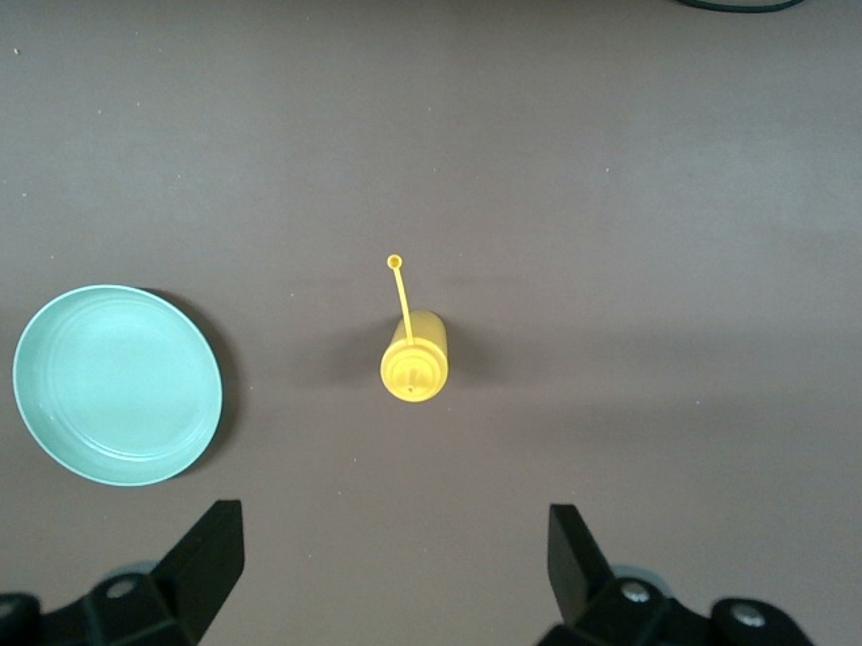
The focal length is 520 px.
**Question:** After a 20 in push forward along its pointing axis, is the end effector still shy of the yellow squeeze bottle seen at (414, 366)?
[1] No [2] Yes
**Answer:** 1

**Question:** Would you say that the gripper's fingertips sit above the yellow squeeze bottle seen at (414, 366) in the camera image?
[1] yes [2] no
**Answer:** 2

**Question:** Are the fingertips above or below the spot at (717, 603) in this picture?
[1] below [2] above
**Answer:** 2

